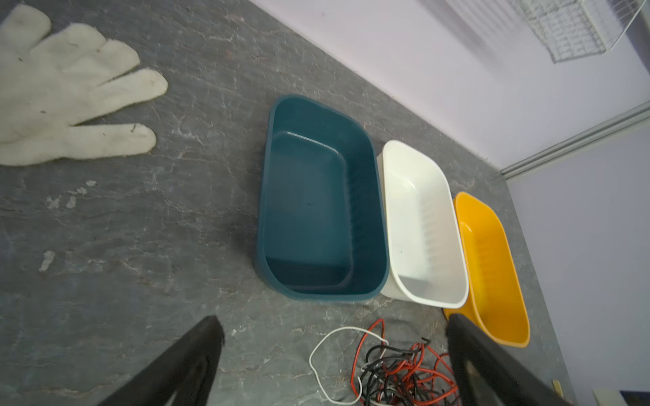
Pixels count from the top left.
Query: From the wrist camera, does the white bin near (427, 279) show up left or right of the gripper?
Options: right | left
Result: right
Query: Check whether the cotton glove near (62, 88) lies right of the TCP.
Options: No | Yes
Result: No
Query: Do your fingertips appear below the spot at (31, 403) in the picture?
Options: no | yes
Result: no
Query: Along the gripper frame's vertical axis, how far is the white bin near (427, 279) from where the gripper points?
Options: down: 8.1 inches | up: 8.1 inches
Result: down: 8.1 inches
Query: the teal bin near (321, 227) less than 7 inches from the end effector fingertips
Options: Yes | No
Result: No
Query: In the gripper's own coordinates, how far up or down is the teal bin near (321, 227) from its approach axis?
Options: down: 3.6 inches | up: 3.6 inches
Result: down: 3.6 inches
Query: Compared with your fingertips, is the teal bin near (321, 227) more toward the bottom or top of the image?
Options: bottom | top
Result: top
